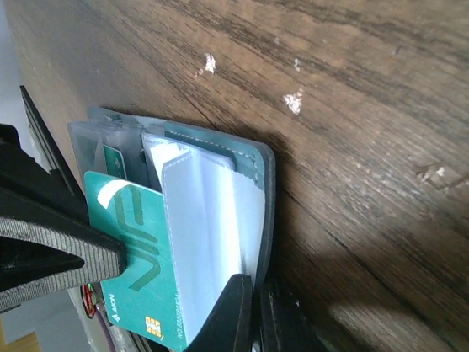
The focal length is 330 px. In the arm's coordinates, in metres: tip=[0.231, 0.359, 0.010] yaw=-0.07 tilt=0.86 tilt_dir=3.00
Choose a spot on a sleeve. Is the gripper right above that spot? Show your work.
Sleeve: at (212, 217)
Going straight down, the gripper lands at: (257, 293)
Error right in the image ≈ -0.017 m
Error up in the image ≈ 0.019 m
Image right, in the arm's axes = (cos(yaw), sin(yaw)) = (cos(-0.07), sin(-0.07)) = (0.998, -0.070)
Image up, in the arm's axes = (-sin(yaw), cos(yaw)) = (0.070, 0.998)
Move = error right × image right + error up × image up = -0.017 × (0.998, -0.070) + 0.019 × (0.070, 0.998) = (-0.016, 0.020) m
Goal = tip + move = (0.231, 0.359) + (-0.016, 0.020) = (0.215, 0.379) m
Distance to move = √((-0.016)² + 0.020²) = 0.026 m
Lined up (within 0.02 m)? 0.026 ≥ 0.02, so no
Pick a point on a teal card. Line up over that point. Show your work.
Teal card: at (140, 259)
Going straight down, the gripper lands at: (257, 293)
Error right in the image ≈ -0.059 m
Error up in the image ≈ -0.015 m (as if seen from straight overhead; perspective puts the point's pixel above the landing spot)
Image right, in the arm's axes = (cos(yaw), sin(yaw)) = (cos(-0.07), sin(-0.07)) = (0.998, -0.070)
Image up, in the arm's axes = (-sin(yaw), cos(yaw)) = (0.070, 0.998)
Move = error right × image right + error up × image up = -0.059 × (0.998, -0.070) + (-0.015) × (0.070, 0.998) = (-0.060, -0.011) m
Goal = tip + move = (0.231, 0.359) + (-0.060, -0.011) = (0.171, 0.348) m
Distance to move = √((-0.060)² + (-0.011)²) = 0.061 m
Lined up before the move (within 0.02 m)? 0.061 ≥ 0.02, so no
